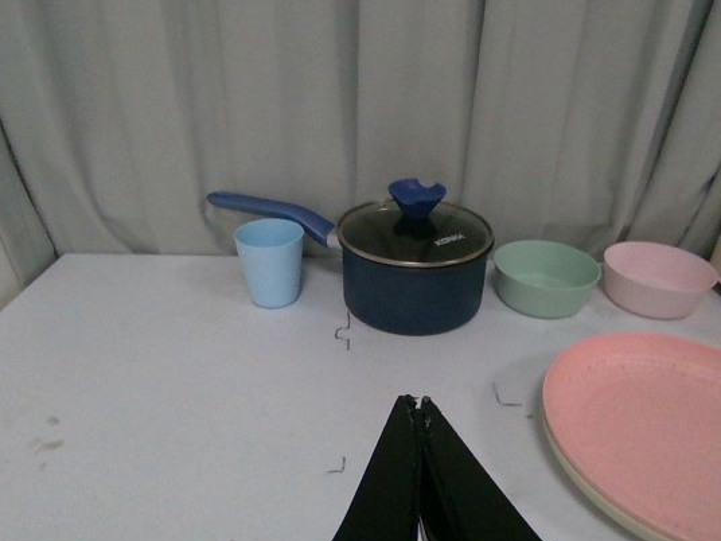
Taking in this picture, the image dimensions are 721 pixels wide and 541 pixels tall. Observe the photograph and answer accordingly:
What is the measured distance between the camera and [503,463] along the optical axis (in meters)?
0.419

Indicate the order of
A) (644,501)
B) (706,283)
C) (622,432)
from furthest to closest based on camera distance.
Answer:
(706,283) > (622,432) > (644,501)

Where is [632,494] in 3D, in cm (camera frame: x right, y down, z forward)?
(19.6, 16.1, 38.0)

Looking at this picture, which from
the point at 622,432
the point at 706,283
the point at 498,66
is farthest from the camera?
the point at 706,283

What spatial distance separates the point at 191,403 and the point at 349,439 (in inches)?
5.90

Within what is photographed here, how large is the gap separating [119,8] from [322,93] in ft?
0.712

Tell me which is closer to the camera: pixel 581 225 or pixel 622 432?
pixel 622 432

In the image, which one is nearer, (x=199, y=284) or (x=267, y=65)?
(x=267, y=65)

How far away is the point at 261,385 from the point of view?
500mm

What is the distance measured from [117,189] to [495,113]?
18.07 inches

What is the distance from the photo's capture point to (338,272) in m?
0.689

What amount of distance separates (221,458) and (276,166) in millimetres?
344

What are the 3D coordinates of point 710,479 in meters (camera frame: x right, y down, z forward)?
(0.261, 0.156, 0.393)

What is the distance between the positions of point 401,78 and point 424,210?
143 millimetres

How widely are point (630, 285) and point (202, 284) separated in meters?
0.499

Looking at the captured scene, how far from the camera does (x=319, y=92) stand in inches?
23.11

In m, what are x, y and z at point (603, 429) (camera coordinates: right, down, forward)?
(0.199, 0.131, 0.436)

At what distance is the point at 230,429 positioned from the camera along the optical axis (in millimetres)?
451

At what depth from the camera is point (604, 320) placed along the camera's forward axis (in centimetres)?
60.0

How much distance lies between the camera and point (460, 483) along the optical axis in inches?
2.94

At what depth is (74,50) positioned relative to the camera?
0.571m

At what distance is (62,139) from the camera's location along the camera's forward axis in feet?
2.012
